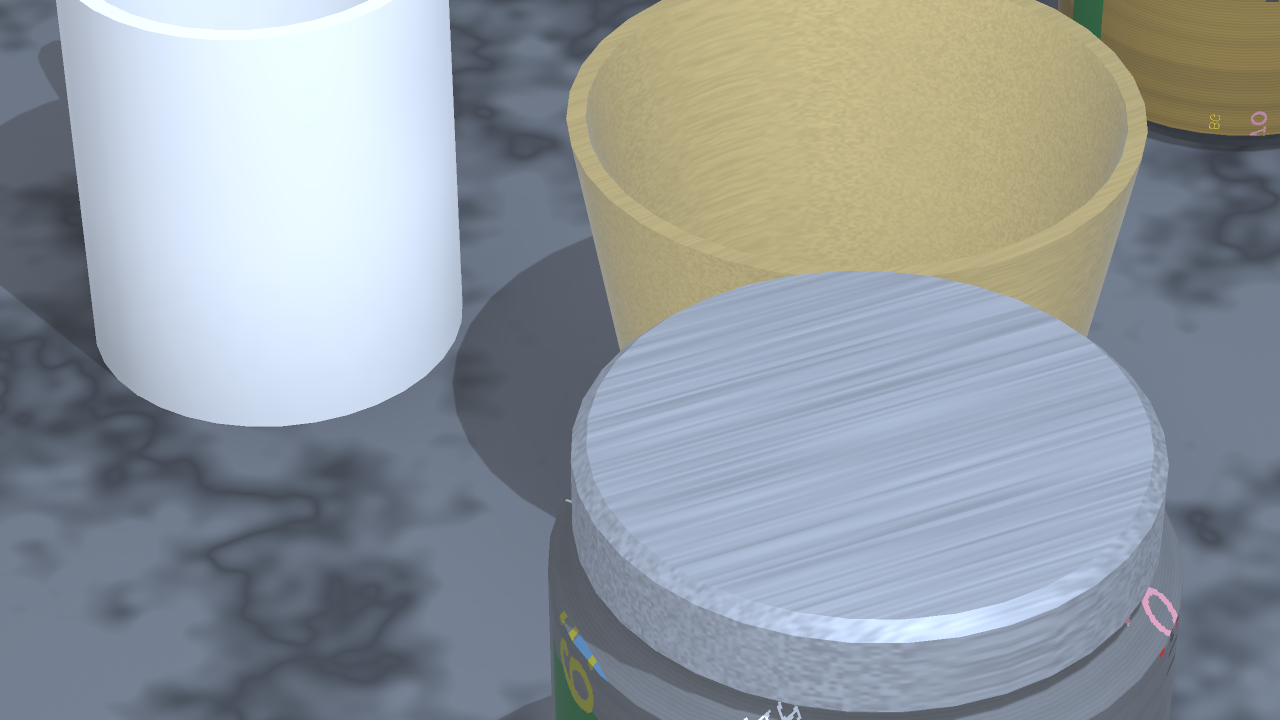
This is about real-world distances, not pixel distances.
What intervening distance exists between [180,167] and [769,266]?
11.6 cm

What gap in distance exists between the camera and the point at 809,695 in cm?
45.0

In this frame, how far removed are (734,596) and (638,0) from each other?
323 millimetres

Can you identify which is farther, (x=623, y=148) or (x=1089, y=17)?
(x=1089, y=17)

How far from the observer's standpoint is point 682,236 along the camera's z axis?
1.816 feet

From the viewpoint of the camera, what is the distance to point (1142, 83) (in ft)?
2.31

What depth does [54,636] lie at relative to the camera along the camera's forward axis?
23.56 inches

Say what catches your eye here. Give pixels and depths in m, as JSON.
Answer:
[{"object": "jar", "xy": [864, 516], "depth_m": 0.459}]

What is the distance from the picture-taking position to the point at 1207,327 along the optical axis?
0.66 m

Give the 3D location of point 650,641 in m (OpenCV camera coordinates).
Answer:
(0.001, 0.035, 0.459)

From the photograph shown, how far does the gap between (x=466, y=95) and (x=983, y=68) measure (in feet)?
0.47

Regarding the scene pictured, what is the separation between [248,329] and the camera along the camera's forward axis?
63.0 centimetres

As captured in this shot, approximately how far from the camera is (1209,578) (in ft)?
1.99

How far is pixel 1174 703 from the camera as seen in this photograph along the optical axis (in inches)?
22.97

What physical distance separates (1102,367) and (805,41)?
0.491 ft

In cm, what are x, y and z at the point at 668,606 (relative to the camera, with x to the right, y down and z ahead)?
(0.3, 3.0, 45.3)

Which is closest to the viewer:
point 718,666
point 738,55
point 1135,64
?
point 718,666

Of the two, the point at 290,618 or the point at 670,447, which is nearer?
the point at 670,447
